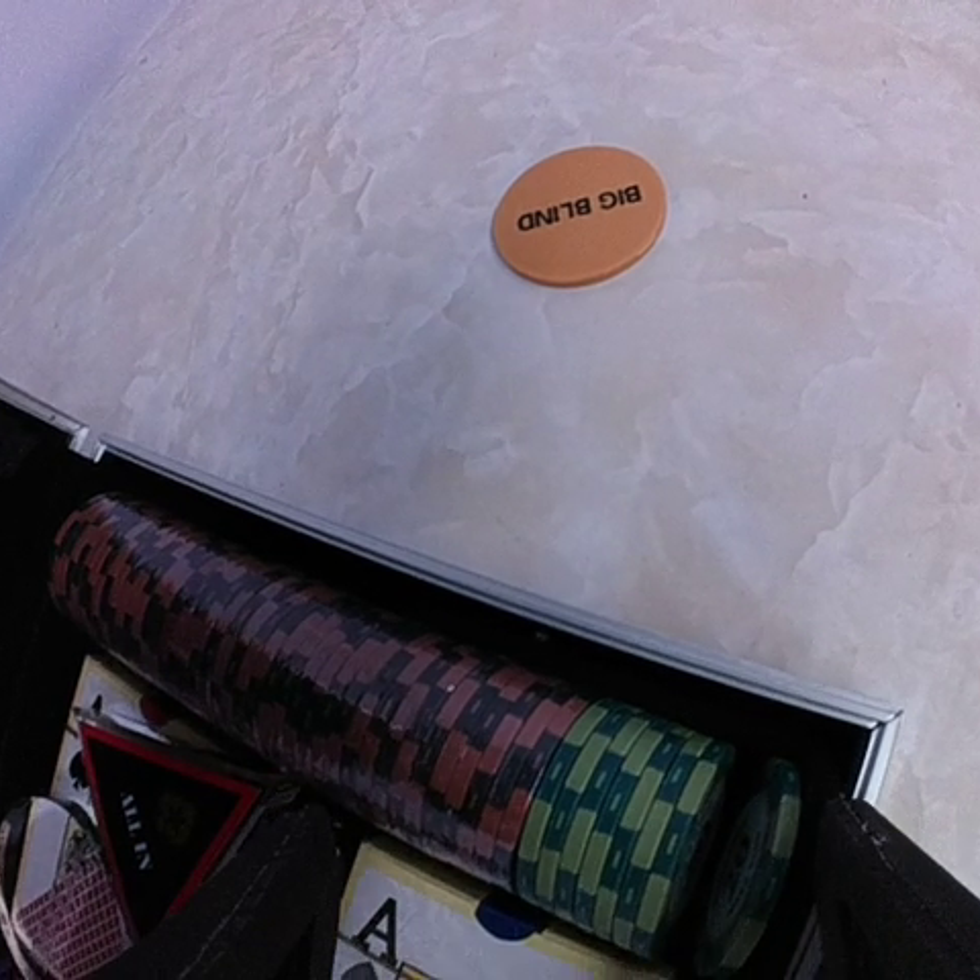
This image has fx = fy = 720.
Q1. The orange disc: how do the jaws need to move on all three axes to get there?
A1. That's 0.005 m to the right, 0.072 m up and 0.139 m forward.

